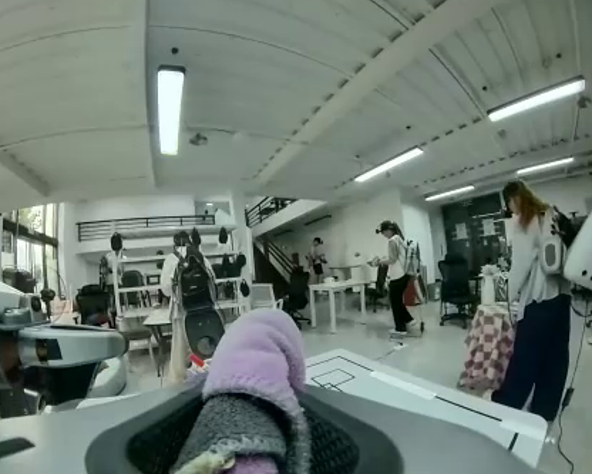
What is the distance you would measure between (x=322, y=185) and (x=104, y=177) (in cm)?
430.0

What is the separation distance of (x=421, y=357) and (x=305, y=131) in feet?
10.058

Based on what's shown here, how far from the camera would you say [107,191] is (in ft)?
9.357

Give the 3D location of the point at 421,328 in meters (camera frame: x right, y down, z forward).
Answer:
(1.968, 1.282, 2.983)

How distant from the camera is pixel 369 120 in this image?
2.852 metres

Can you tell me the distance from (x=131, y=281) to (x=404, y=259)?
3.917m

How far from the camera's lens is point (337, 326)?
362.9 centimetres

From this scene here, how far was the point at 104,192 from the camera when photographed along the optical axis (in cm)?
282.7

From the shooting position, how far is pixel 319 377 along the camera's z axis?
1.637 ft

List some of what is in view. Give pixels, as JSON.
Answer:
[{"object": "cloth", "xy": [262, 367]}]

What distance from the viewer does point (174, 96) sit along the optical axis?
56.98 inches

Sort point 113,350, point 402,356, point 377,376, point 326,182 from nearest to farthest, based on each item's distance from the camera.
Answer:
point 113,350 < point 377,376 < point 402,356 < point 326,182

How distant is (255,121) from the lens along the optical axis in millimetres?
2605

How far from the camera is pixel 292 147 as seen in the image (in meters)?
3.148

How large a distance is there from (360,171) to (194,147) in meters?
3.157

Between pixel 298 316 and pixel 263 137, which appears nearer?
pixel 263 137

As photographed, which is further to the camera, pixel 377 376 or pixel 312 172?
pixel 312 172

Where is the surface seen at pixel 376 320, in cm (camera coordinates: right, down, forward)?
(153.0, 148.2, 378.4)
